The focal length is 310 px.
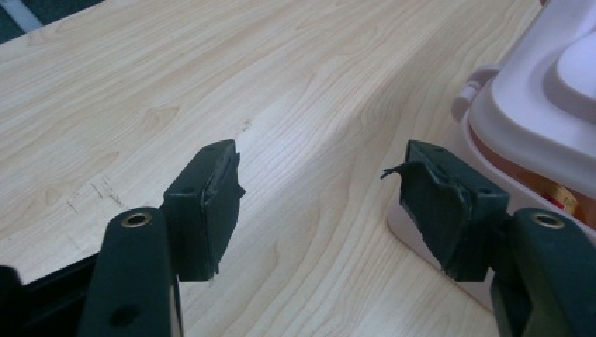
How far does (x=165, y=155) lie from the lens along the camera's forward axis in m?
0.266

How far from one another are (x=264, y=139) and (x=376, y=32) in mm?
215

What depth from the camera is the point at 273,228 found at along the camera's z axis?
0.803 feet

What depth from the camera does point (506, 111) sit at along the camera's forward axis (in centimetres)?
13.6

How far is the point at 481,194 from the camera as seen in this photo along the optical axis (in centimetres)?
7.3

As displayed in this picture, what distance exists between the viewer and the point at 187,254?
0.079 meters

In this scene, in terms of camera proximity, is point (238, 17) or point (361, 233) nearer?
point (361, 233)

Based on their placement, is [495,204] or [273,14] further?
[273,14]

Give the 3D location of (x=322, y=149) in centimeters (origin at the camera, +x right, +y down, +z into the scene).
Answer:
(2.4, -1.7, 28.7)

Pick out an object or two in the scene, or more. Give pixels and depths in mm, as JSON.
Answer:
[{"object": "box", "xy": [540, 106], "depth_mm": 139}]

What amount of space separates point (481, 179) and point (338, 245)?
0.575ft

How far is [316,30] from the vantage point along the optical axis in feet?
1.211

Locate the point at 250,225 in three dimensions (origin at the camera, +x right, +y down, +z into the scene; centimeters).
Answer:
(-3.7, 4.6, 24.4)

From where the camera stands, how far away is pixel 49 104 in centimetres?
27.8

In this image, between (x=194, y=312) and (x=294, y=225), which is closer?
(x=194, y=312)

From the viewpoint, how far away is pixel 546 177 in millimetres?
133

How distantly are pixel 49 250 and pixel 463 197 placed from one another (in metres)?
0.269

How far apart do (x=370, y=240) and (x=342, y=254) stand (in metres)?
0.027
